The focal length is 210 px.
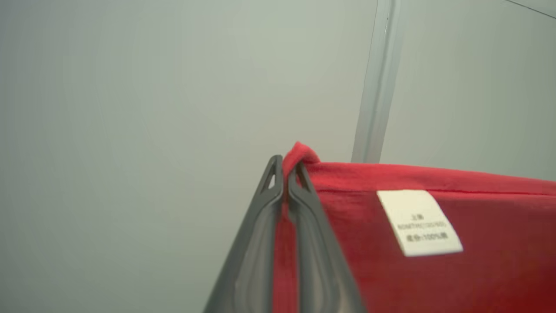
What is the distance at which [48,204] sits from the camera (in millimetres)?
335

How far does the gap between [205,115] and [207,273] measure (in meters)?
0.312

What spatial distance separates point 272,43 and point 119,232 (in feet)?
1.375

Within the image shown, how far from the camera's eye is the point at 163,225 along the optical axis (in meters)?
0.380

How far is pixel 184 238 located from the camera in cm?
39.4

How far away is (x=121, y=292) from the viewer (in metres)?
0.400

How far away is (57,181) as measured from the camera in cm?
33.1

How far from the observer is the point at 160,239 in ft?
1.262

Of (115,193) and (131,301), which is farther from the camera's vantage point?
(131,301)

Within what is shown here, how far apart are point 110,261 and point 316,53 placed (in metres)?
0.527

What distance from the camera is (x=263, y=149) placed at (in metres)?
0.389

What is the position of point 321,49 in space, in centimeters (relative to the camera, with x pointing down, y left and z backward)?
(-17.3, -7.4, -36.5)

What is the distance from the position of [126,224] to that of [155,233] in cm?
5.1

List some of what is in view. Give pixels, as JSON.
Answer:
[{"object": "white rectangular care label", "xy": [419, 223]}, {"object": "pale plain wall", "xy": [130, 109]}]

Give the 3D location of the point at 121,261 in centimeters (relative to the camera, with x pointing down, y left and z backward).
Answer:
(20.5, 28.8, -38.3)

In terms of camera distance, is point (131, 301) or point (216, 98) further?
point (131, 301)

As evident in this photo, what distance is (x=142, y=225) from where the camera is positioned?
37.3 cm
